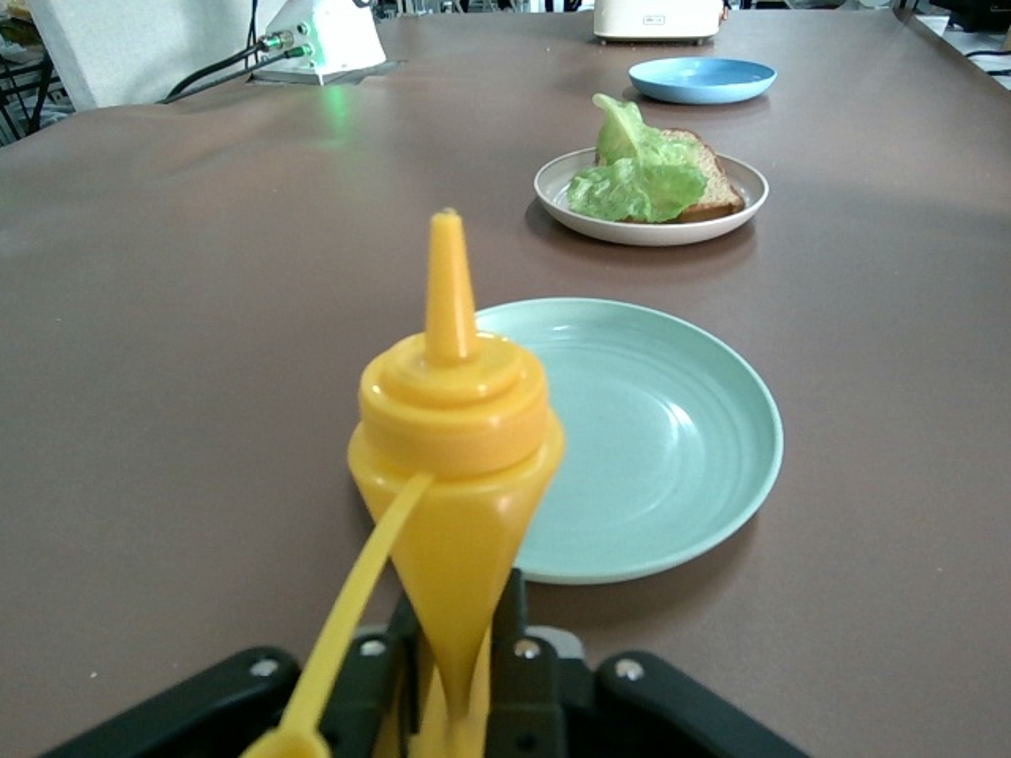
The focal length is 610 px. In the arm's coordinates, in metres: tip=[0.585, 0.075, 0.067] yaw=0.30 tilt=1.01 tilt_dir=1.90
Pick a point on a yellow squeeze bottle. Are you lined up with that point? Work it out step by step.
Yellow squeeze bottle: pixel (458, 411)
Going straight down, the gripper lands at: (469, 604)
Offset right in the image ≈ 0.006 m
Offset up in the image ≈ -0.010 m (measured parallel to the ground, though from here the point appears above the landing spot)
Image right, in the arm's axes = (cos(yaw), sin(yaw)) = (cos(0.30), sin(0.30)) = (0.955, 0.296)
Image up, in the arm's axes = (-sin(yaw), cos(yaw)) = (-0.296, 0.955)
Move = offset right × image right + offset up × image up = 0.006 × (0.955, 0.296) + (-0.010) × (-0.296, 0.955) = (0.009, -0.008) m
New position = tip + move = (0.585, 0.075) + (0.009, -0.008) = (0.594, 0.067) m
Length of the move = √(0.009² + (-0.008)²) = 0.012 m
Lined up (within 0.02 m)? 0.012 < 0.02, so yes
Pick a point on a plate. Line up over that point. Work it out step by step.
Plate: pixel (672, 425)
Going straight down, the gripper lands at: (469, 604)
Offset right in the image ≈ 0.092 m
Offset up in the image ≈ 0.140 m
Image right, in the arm's axes = (cos(yaw), sin(yaw)) = (cos(0.30), sin(0.30)) = (0.955, 0.296)
Image up, in the arm's axes = (-sin(yaw), cos(yaw)) = (-0.296, 0.955)
Move = offset right × image right + offset up × image up = 0.092 × (0.955, 0.296) + 0.140 × (-0.296, 0.955) = (0.046, 0.161) m
New position = tip + move = (0.585, 0.075) + (0.046, 0.161) = (0.631, 0.236) m
Length of the move = √(0.046² + 0.161²) = 0.167 m
Lined up already (within 0.02 m)? 0.167 ≥ 0.02, so no
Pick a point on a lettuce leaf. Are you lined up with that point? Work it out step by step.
Lettuce leaf: pixel (648, 177)
Going straight down, the gripper lands at: (469, 604)
Offset right in the image ≈ 0.128 m
Offset up in the image ≈ 0.399 m
Image right, in the arm's axes = (cos(yaw), sin(yaw)) = (cos(0.30), sin(0.30)) = (0.955, 0.296)
Image up, in the arm's axes = (-sin(yaw), cos(yaw)) = (-0.296, 0.955)
Move = offset right × image right + offset up × image up = 0.128 × (0.955, 0.296) + 0.399 × (-0.296, 0.955) = (0.004, 0.419) m
New position = tip + move = (0.585, 0.075) + (0.004, 0.419) = (0.589, 0.494) m
Length of the move = √(0.004² + 0.419²) = 0.419 m
Lined up (within 0.02 m)? 0.419 ≥ 0.02, so no
